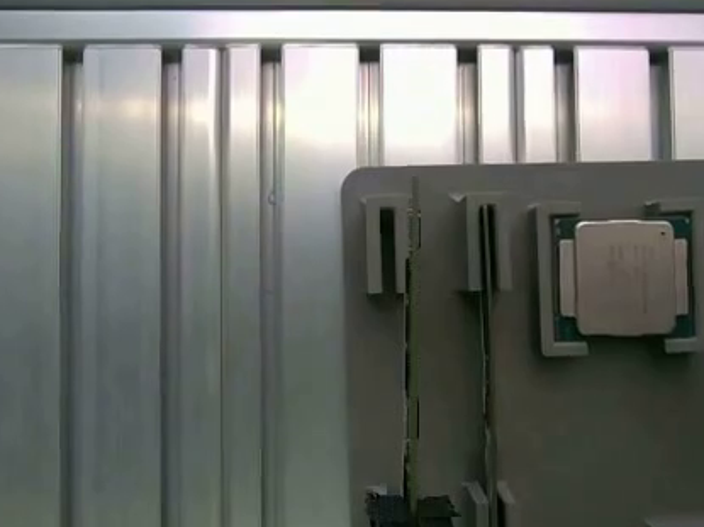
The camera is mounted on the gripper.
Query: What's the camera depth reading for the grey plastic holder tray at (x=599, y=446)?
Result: 254 millimeters.
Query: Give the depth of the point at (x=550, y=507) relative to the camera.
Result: 253 millimeters.
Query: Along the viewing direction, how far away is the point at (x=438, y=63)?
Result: 271 millimeters.
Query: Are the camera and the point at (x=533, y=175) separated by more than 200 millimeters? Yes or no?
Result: Yes.
